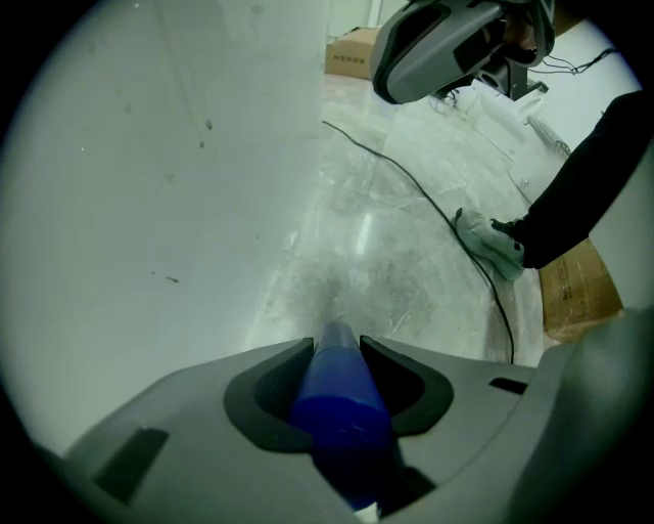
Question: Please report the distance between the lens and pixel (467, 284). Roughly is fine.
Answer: Approximately 30 cm.

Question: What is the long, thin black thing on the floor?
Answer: A cable.

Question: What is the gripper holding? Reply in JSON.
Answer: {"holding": "blue cylindrical object"}

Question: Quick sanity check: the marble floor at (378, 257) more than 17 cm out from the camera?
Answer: Yes.

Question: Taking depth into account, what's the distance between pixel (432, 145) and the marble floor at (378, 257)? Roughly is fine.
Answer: Approximately 67 cm.

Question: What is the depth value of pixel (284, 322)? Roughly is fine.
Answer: Approximately 25 cm.

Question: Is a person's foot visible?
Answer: Yes, in a light-coloured shoe.

